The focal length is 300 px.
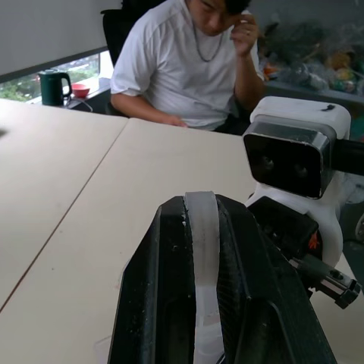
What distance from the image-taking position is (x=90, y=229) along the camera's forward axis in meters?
0.375

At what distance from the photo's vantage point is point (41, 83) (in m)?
1.421

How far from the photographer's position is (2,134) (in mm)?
548

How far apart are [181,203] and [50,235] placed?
1.037 ft

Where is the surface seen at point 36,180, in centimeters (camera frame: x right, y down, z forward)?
(-22.4, -0.1, 44.6)

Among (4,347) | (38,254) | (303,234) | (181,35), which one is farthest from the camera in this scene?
(181,35)

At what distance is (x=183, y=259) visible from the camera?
0.065 meters

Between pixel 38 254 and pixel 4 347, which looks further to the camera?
pixel 38 254

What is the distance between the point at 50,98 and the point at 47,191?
3.931ft

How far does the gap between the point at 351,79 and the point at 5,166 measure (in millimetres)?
1552

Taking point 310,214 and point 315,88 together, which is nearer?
point 310,214

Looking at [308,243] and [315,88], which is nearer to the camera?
[308,243]

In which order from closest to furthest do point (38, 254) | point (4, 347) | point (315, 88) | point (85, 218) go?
point (4, 347) → point (38, 254) → point (85, 218) → point (315, 88)

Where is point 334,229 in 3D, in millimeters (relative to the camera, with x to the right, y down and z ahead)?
(86, 27, 172)

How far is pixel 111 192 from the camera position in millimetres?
451

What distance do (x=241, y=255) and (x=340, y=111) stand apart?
11.4 cm

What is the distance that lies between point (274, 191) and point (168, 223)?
0.397ft

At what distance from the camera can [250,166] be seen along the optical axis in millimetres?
171

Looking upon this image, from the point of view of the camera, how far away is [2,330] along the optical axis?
0.830ft

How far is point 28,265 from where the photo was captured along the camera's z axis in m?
0.315

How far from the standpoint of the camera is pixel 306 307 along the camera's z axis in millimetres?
62

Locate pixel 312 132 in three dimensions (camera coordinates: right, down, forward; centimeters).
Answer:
(6.0, -2.3, 14.0)

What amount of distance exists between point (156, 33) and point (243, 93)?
1.234 ft
